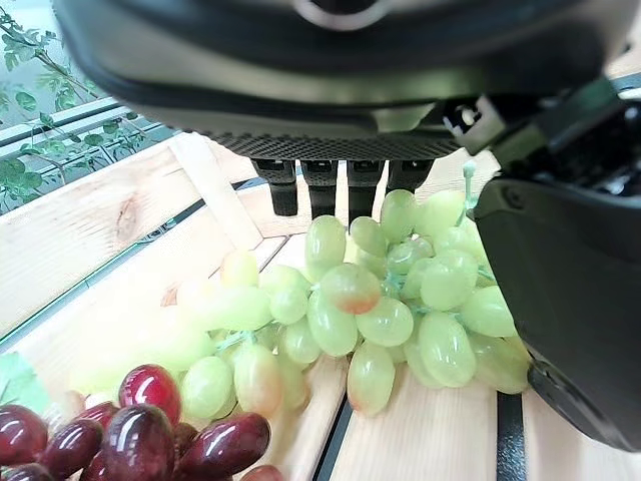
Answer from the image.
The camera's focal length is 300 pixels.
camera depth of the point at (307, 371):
15.8 centimetres
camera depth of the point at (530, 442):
9.9 centimetres
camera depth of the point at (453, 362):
11.3 centimetres
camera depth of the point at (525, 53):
4.5 centimetres
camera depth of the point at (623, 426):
7.2 centimetres
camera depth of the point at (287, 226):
33.7 centimetres
